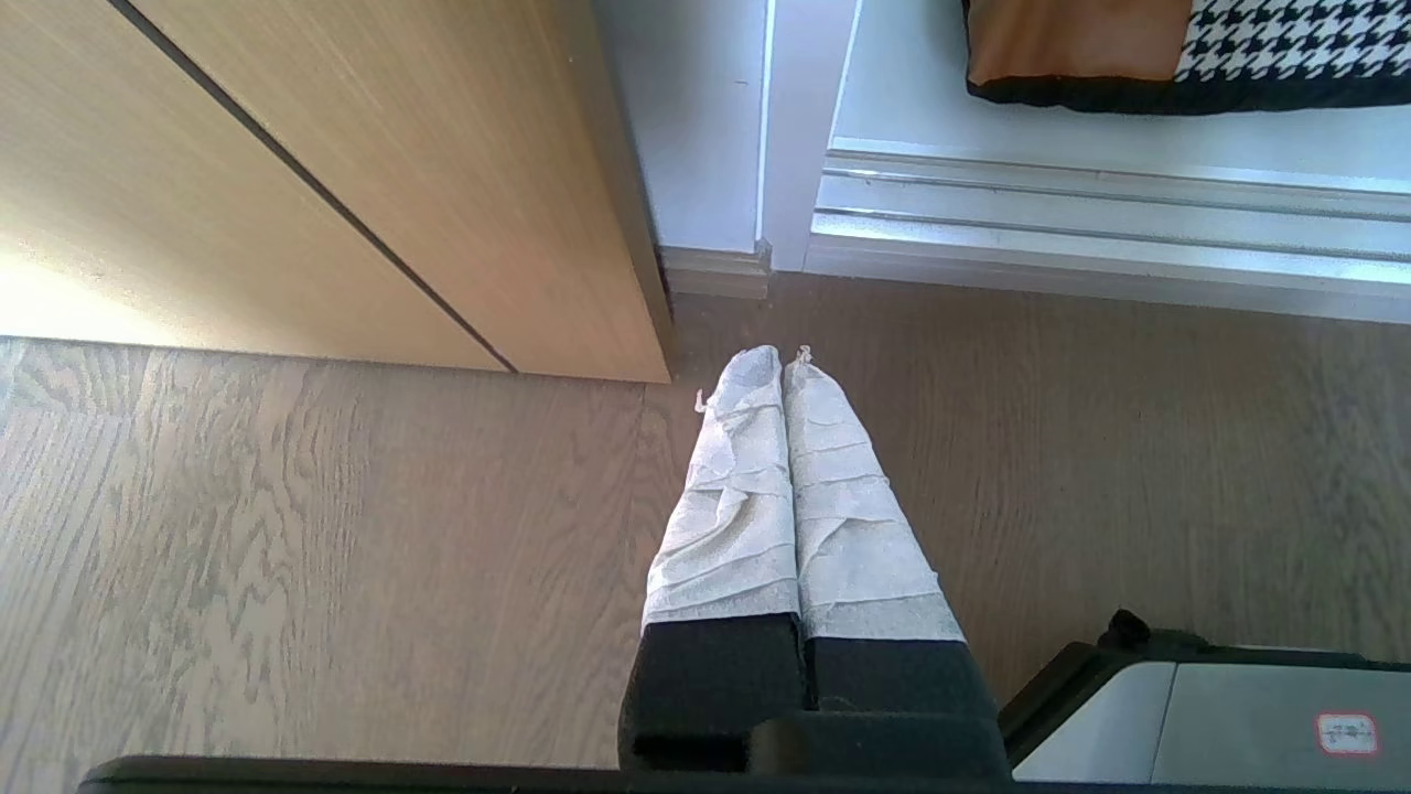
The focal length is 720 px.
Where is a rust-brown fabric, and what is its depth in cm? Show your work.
Position in the image: (1036, 36)
Edges: (970, 41), (1182, 41)
Size in the image = 1182 − 970 = 212 px
True size ≈ 17.3 cm
Distance from the camera = focal length × true size / size in the image = 720 × 17.3 / 212 = 58.8 cm
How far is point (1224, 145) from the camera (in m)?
0.670
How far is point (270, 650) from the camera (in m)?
0.655
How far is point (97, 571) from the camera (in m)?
0.677
